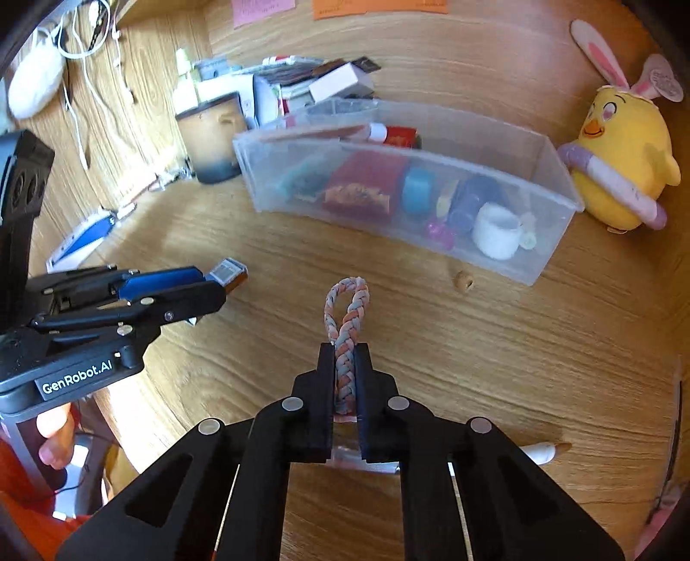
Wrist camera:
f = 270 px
Taking depth into account, what's the distance between the point at column 371, row 473 and the point at column 359, row 262? Measure in cm.
13.4

For this image, determine the depth of the point at column 371, row 473. Measure in cm.
9.8

The point at column 179, row 247 from the point at column 230, row 81, distance? Measure in cm.
24.1

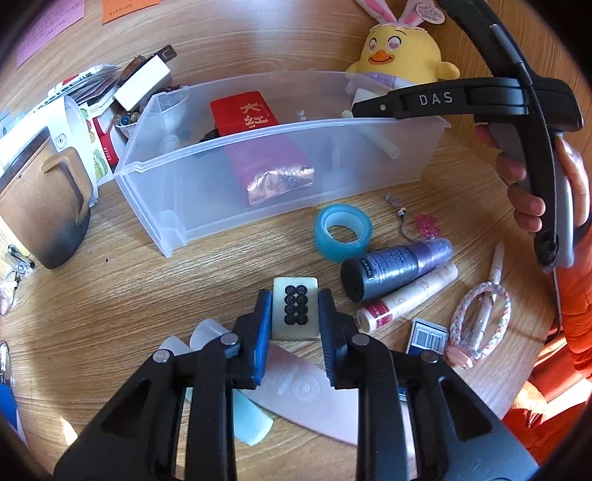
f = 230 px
Taking depth into account, what's the distance between the point at column 219, row 178 and the point at column 222, row 181? Measure in cm.
0.3

For this image, determine the depth of the point at column 244, row 177. Measure in cm.
12.8

The point at column 368, row 388 from the point at column 244, row 177, distance? Measure in cm.
12.1

